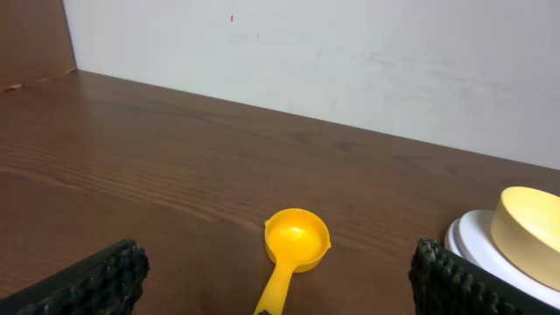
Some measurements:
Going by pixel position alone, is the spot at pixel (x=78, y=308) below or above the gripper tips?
In the picture, the spot at pixel (x=78, y=308) is below the gripper tips.
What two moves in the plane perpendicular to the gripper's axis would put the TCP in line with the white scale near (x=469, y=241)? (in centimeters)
The in-plane displacement from the gripper axis to the white scale near (x=469, y=241) amounts to 19.7 centimeters to the right and 13.8 centimeters down.
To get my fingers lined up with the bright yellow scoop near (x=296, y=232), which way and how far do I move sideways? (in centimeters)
1.6 centimeters to the right.
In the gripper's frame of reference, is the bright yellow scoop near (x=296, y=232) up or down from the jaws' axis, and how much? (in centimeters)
You'd move 13.7 centimeters down.
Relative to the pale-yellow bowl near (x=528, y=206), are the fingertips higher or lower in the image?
In the image, the fingertips appear lower than the pale-yellow bowl near (x=528, y=206).
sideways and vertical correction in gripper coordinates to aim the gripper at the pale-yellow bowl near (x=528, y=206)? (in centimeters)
Go 28.2 centimeters to the right and 12.0 centimeters down.
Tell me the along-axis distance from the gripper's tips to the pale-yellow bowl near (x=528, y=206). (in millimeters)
About 194 millimeters along the axis.
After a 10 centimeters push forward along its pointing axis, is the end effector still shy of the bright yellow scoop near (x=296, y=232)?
Yes
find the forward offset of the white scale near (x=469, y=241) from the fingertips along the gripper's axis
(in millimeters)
157 millimeters more.
